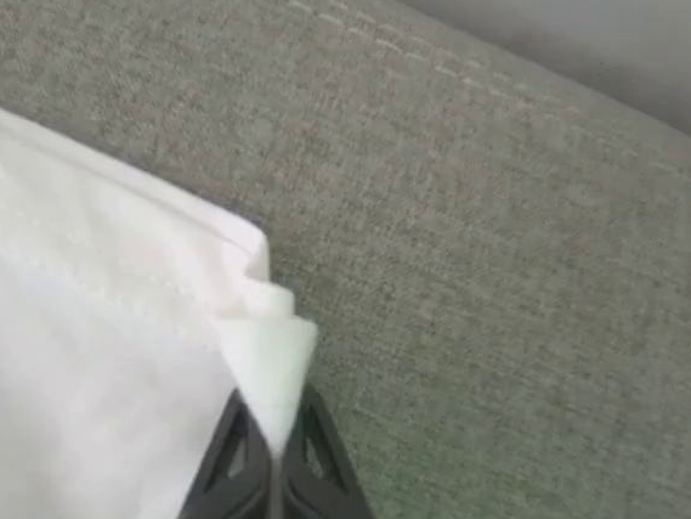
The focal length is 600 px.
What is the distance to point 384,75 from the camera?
0.444ft

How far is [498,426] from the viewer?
0.361ft

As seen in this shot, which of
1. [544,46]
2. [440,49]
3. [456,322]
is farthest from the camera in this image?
[544,46]

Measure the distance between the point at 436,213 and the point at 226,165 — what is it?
0.140ft

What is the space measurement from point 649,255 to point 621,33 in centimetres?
11.5

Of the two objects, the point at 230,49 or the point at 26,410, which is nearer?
the point at 26,410

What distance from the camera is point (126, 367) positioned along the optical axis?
0.333 ft

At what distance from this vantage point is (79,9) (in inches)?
4.83

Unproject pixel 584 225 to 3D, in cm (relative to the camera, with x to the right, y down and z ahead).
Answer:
(4.9, -0.7, 13.1)

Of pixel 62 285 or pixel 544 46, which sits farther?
pixel 544 46

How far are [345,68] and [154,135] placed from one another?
0.044 meters

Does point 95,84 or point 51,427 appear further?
point 95,84

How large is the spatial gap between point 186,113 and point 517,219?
0.070m

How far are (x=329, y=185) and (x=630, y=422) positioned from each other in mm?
73

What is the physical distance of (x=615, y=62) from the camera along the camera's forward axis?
231 millimetres

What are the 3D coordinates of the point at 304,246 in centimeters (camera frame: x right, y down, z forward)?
(-0.8, -0.2, 11.6)

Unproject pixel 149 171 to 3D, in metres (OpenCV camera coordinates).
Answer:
(-0.037, -0.017, 0.113)

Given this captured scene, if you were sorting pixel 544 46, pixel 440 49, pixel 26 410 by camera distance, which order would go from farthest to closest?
1. pixel 544 46
2. pixel 440 49
3. pixel 26 410

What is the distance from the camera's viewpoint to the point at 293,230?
11.6 cm

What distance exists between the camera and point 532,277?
12.4cm

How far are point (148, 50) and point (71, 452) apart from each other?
81 mm

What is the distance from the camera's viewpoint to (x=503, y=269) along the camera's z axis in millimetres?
123

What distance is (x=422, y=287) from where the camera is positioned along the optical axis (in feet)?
0.386
